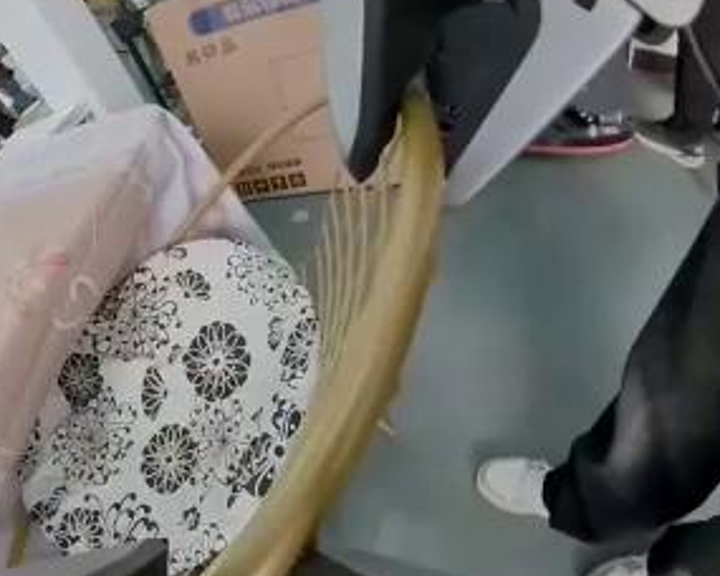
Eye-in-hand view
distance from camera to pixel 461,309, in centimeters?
Looks like 96.4 centimeters.
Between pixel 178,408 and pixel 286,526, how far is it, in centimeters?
I get 33.9 centimeters.
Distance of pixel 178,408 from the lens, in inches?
Around 14.1 inches.
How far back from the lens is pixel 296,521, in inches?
I'd say 3.1 inches.
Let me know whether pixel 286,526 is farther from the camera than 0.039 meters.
yes
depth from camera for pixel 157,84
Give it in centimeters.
It's roughly 236.8 centimeters from the lens.
